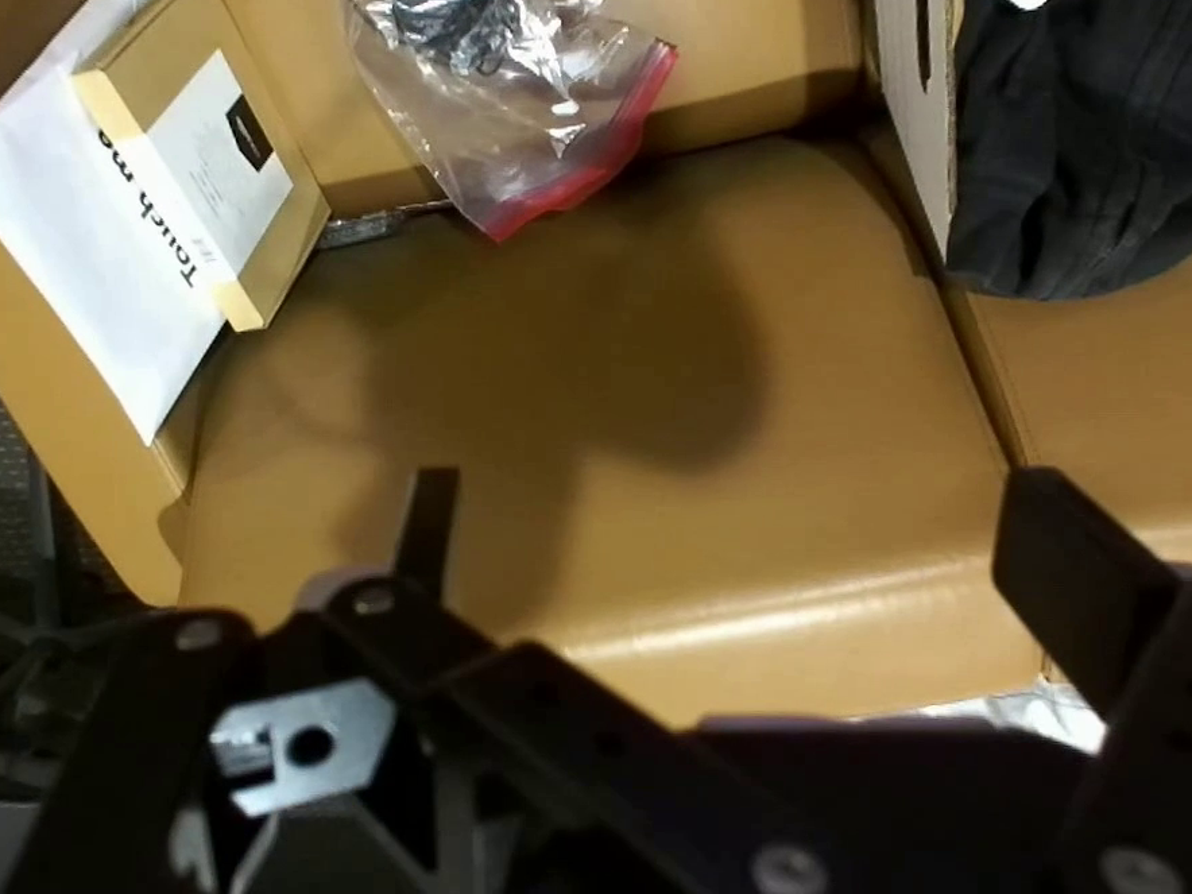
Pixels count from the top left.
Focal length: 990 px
**How big is the box at column 171, row 86 along its longest side? Measure in millimetres.**
228 millimeters.

**From the camera, how far is the box at column 171, row 86? Measure in millimetres.**
710 millimeters.

